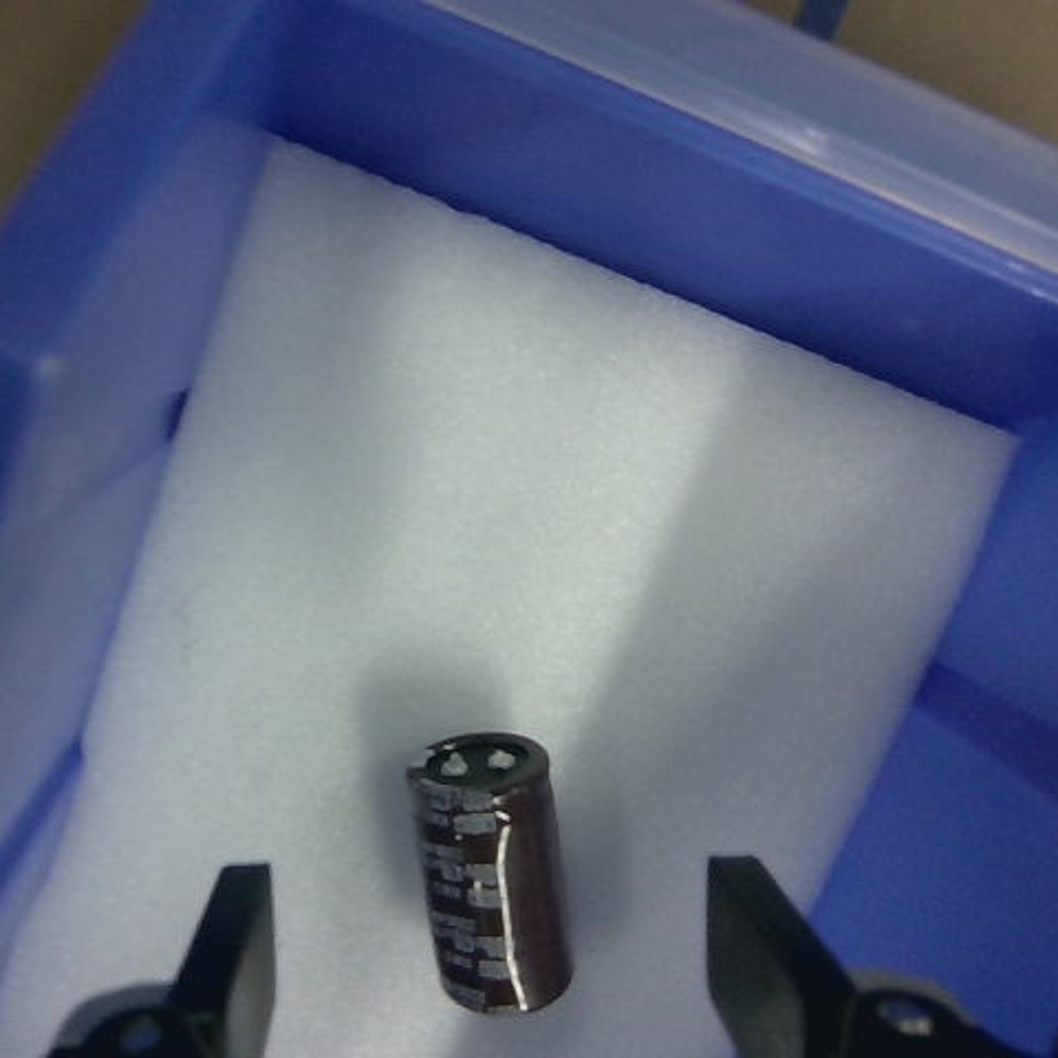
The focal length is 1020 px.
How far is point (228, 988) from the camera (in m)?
0.117
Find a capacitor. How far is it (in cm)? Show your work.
Location: (481, 787)
Opposite edges: (473, 736), (509, 1011)
Size in pixels = sqrt((509 - 473)**2 + (1011 - 736)**2) = 277 px
True size ~ 6.1 cm
Depth = focal length * true size / size in pixels = 1020 * 6.1 / 277 = 22.5 cm
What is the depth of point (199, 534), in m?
0.229
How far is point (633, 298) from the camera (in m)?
0.226
